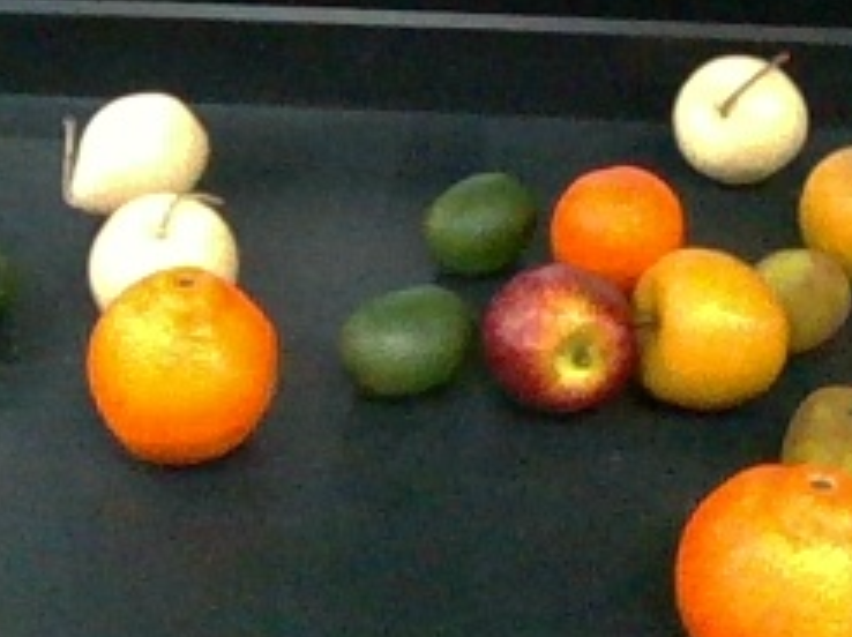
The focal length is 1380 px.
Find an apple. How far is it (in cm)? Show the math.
Position in the image: (562, 323)
Opposite edges: (483, 339), (635, 339)
Size in pixels = 635 - 483 = 152 px
Real size ≈ 8.2 cm
Depth = focal length * real size / size in pixels = 1380 * 8.2 / 152 = 74.4 cm
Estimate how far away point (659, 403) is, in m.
0.767
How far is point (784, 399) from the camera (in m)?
0.770
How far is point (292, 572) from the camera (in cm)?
66.4
